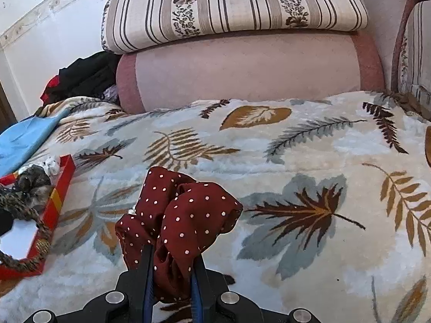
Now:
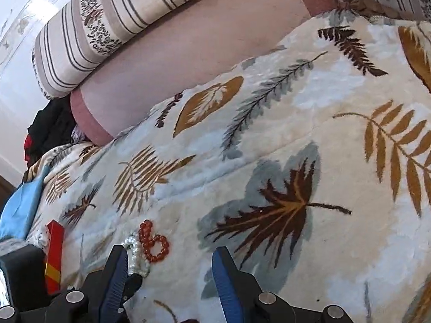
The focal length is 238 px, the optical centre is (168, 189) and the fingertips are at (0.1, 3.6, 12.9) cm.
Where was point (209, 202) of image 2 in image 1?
[248, 187]
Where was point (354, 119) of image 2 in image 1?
[377, 171]
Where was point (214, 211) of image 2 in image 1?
[254, 195]
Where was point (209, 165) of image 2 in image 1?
[253, 161]
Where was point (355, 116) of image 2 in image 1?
[379, 169]
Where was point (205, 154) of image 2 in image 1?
[250, 152]
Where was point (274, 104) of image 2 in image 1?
[316, 139]
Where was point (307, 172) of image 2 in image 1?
[335, 193]
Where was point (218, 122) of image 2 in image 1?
[264, 133]
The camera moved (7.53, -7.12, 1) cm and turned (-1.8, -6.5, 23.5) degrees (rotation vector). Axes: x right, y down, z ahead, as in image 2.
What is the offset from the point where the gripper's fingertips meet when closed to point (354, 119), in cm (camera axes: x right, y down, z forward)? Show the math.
In image 1: (377, 171)
Lens distortion: too large to triangulate
Estimated depth ≈ 18.0 cm
Right of the camera ≈ 19.1 cm
Down from the camera ≈ -7.2 cm
From the fingertips = (right, down, depth) - fingertips = (19.1, -7.2, 18.0) - (0.1, 3.6, 12.9) = (19.0, -10.8, 5.1) cm
Would the fingertips close on that exact spot? no
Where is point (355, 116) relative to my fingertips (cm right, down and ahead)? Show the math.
In image 1: (379, 169)
Lens distortion: too large to triangulate
Estimated depth ≈ 18.0 cm
Right of the camera ≈ 19.3 cm
Down from the camera ≈ -7.6 cm
From the fingertips = (right, down, depth) - fingertips = (19.3, -7.6, 18.0) - (0.1, 3.6, 12.9) = (19.2, -11.2, 5.1) cm
Would the fingertips close on that exact spot? no
